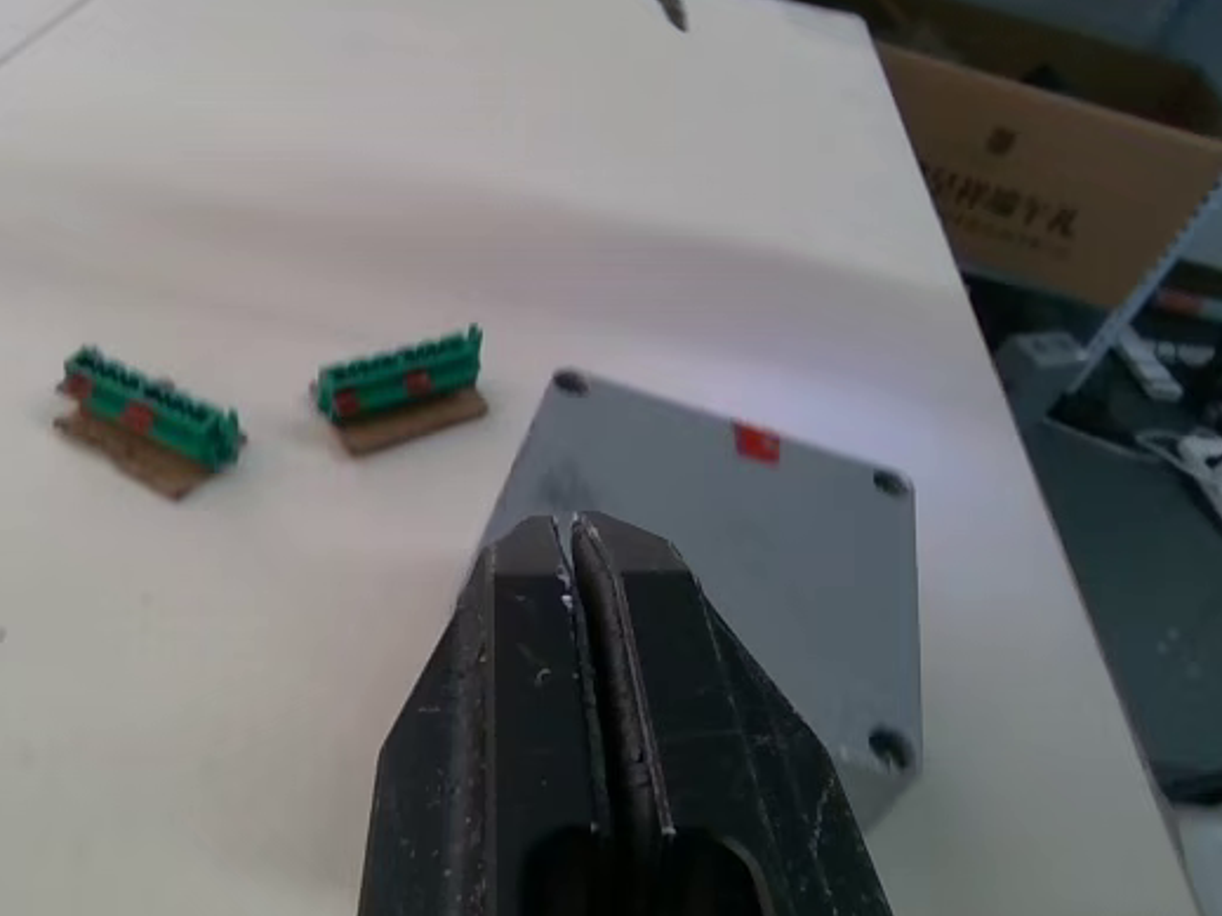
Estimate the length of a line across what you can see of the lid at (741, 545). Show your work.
True span ≈ 8.8 cm
Opposite edges: (543, 398), (920, 678)
Span in pixels = √((920 − 543)² + (678 − 398)²) = 470 px
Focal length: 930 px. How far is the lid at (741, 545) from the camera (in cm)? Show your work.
Distance = focal length × true span ÷ span in pixels = 930 × 8.8 ÷ 470 = 17.4 cm
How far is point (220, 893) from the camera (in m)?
0.167
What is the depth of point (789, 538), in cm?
17.9
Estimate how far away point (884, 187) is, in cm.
40.9
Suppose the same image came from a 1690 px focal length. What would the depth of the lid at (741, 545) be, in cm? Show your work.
Distance = focal length × true span ÷ span in pixels = 1690 × 8.8 ÷ 470 = 31.6 cm
